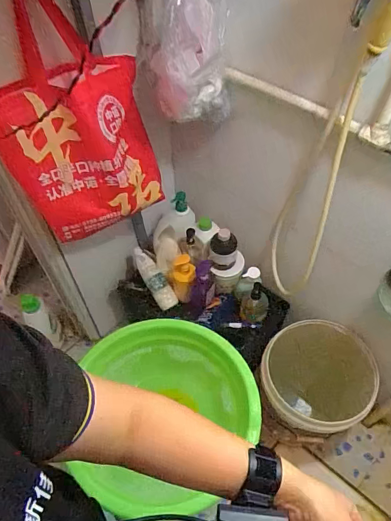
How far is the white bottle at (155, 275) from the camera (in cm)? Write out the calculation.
Opposite edges: (135, 247), (171, 308)
Actual span ≈ 23.2 cm
Apparent span = sqrt((171 - 135)^2 + (308 - 247)^2) = 71 px
Focal length ≈ 370 px
Distance from the camera = focal length * actual span / apparent span = 370 * 23.2 / 71 = 120.9 cm
